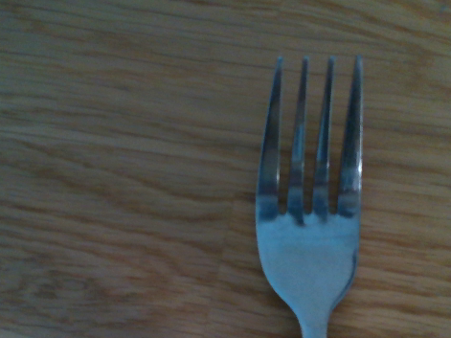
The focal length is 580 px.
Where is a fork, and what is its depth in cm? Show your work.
Location: (309, 257)
Edges: (257, 240), (358, 243)
Span in pixels = √((358 − 257)² + (243 − 240)²) = 101 px
Real span ≈ 2.6 cm
Distance = focal length × real span / span in pixels = 580 × 2.6 / 101 = 14.9 cm
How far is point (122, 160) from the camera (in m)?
0.162
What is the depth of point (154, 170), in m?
0.162
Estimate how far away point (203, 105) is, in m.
0.164
